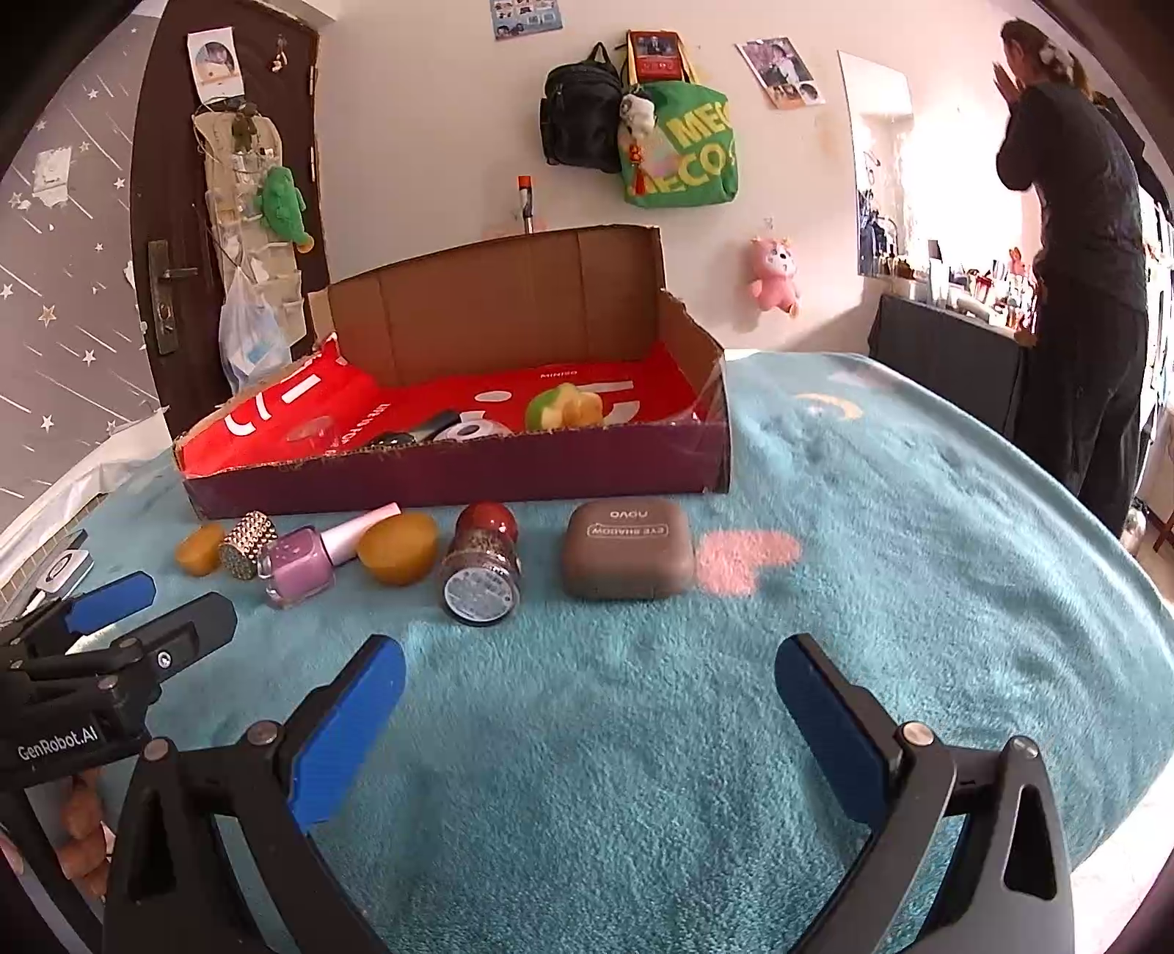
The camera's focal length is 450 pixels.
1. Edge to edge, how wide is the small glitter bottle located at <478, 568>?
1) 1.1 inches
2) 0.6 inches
1
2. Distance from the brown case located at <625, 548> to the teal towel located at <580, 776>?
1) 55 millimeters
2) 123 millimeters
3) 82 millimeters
3
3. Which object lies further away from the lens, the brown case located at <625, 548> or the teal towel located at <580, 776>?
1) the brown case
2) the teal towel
1
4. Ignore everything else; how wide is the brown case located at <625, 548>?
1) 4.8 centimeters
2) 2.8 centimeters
1
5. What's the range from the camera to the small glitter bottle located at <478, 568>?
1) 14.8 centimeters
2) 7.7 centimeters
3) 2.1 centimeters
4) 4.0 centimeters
1
